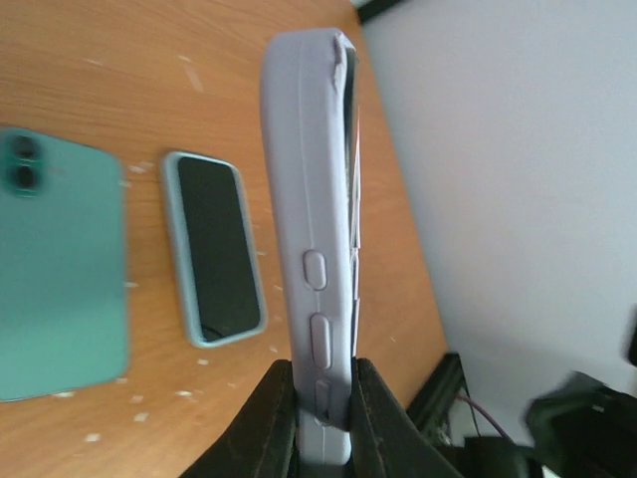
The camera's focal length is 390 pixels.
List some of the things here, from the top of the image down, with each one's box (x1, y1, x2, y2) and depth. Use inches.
- teal phone case: [0, 127, 128, 401], 8.5 in
- light blue smartphone: [163, 151, 267, 348], 11.9 in

